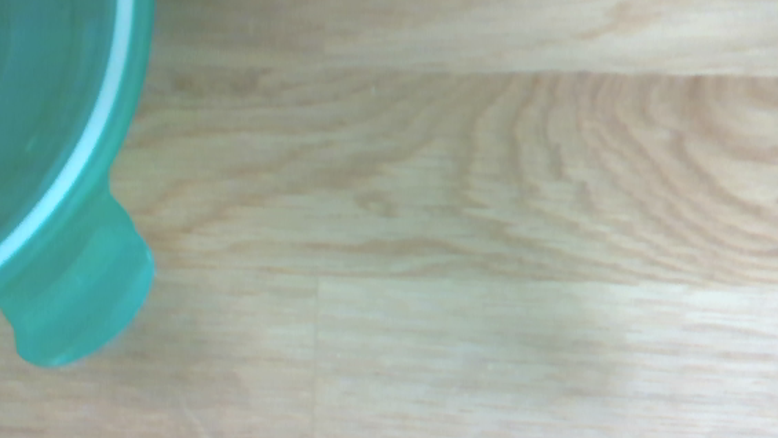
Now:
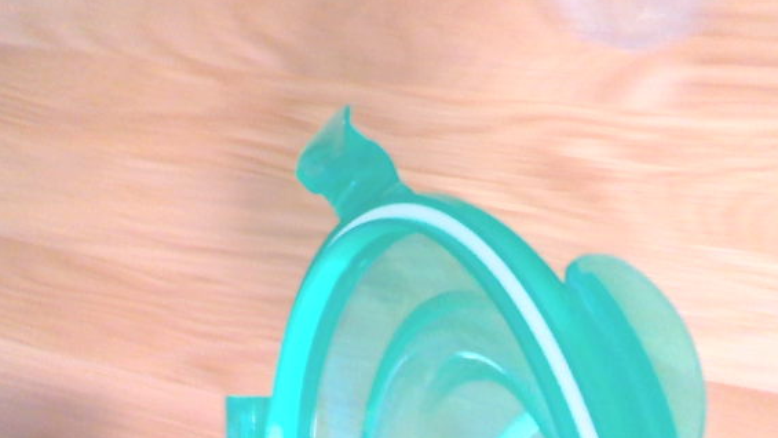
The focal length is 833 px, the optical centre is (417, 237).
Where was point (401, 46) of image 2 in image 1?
out of view
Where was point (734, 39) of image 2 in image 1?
out of view
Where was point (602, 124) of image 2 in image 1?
out of view
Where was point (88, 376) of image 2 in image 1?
out of view
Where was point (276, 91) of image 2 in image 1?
out of view
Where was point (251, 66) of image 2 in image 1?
out of view
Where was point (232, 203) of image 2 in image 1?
out of view
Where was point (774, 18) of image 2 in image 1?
out of view
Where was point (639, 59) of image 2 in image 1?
out of view
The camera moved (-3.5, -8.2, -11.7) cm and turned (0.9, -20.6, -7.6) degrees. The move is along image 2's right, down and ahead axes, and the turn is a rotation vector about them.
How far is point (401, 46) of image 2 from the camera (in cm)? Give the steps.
Match in image 1: out of view, so can't triangulate
Estimated depth ≈ 36.5 cm
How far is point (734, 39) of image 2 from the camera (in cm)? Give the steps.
Match in image 1: out of view, so can't triangulate
Estimated depth ≈ 31.3 cm
